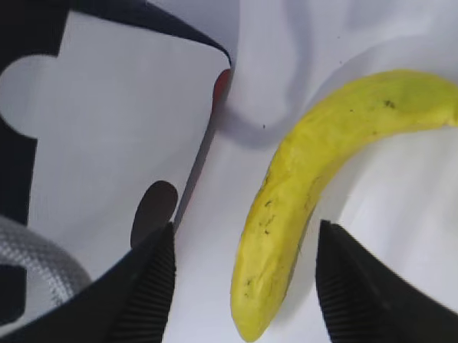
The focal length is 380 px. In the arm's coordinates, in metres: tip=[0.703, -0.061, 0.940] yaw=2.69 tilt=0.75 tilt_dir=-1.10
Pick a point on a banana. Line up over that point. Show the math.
Banana: at (322, 176)
Where the gripper would land: (364, 212)
Error right in the picture ~ -0.013 m
Error up in the picture ~ 0.022 m
Picture right, in the arm's axes = (cos(yaw), sin(yaw)) = (cos(2.69), sin(2.69)) = (-0.900, 0.436)
Picture up, in the arm's axes = (-sin(yaw), cos(yaw)) = (-0.436, -0.900)
Move = error right * picture right + error up * picture up = -0.013 * (-0.900, 0.436) + 0.022 * (-0.436, -0.900) = (0.002, -0.025) m
Target = tip + move = (0.703, -0.061) + (0.002, -0.025) = (0.705, -0.086) m
Length of the move = sqrt(0.002**2 + (-0.025)**2) = 0.025 m
Lined up already (within 0.02 m)? 0.025 >= 0.02, so no
